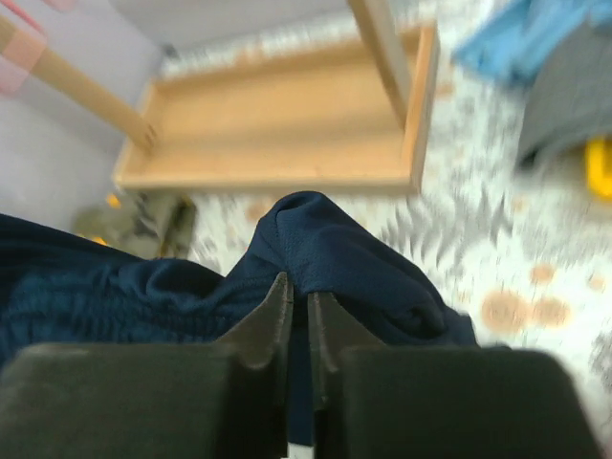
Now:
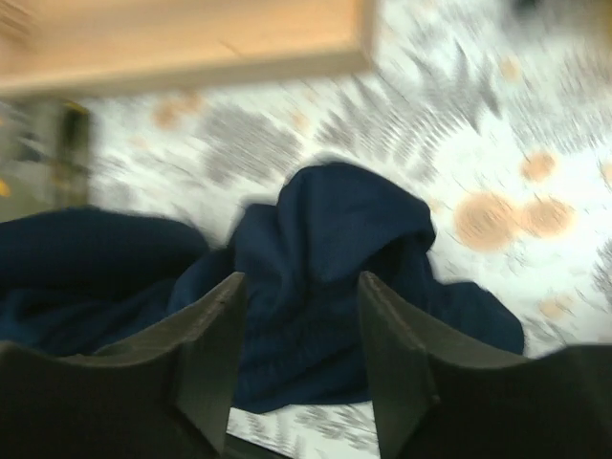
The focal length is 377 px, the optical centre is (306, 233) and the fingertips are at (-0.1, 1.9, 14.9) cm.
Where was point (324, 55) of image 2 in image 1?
[387, 185]
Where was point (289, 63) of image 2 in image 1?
[360, 187]
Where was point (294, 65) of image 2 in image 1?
[362, 188]
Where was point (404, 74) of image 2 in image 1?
[441, 201]
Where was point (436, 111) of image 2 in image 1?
[465, 229]
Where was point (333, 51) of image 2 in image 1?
[393, 183]
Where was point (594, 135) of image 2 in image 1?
[581, 256]
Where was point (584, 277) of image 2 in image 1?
[582, 363]
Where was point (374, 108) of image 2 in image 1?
[419, 223]
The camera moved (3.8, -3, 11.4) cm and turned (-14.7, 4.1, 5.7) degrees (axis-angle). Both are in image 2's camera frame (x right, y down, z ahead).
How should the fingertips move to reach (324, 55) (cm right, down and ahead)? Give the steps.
In image 1: (387, 185)
Lens distortion: small
Corrected for the turn = (387, 185) rotated by (14.7, -4.1, -5.7) degrees = (353, 75)
Parallax in x = 353 - 324 = 29 px
Pixels from centre = 353 - 306 = 47 px
Depth = (focal length * move right - pixels from centre * move ahead) / parallax = (377 * 3.8 - 47 * 11.4) / 29 = (1432.6 - 535.8) / 29 = 896.8 / 29 = 30.9 cm
Right of the camera = (x - centre x) * depth / focal length = (324 - 306) * 30.9 / 377 = 1.5 cm
Down from the camera = (y - centre y) * depth / focal length = (55 - 233) * 30.9 / 377 = -14.6 cm
Offset = (right, down, depth) - fingertips = (1.5, -14.6, 30.9) - (-0.1, 1.9, 14.9) = (1.6, -16.5, 16.0) cm
Between the fingers? no
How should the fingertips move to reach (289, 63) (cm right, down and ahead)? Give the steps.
In image 1: (360, 187)
Lens distortion: small
Corrected for the turn = (360, 187) rotated by (14.7, -4.1, -5.7) degrees = (325, 80)
Parallax in x = 325 - 289 = 36 px
Pixels from centre = 325 - 306 = 19 px
Depth = (focal length * move right - pixels from centre * move ahead) / parallax = (377 * 3.8 - 19 * 11.4) / 36 = (1432.6 - 216.6) / 36 = 1216 / 36 = 33.8 cm
Right of the camera: about -1.5 cm
Down from the camera: about -15.4 cm
Offset = (right, down, depth) - fingertips = (-1.5, -15.4, 33.8) - (-0.1, 1.9, 14.9) = (-1.4, -17.3, 18.9) cm
Between the fingers? no
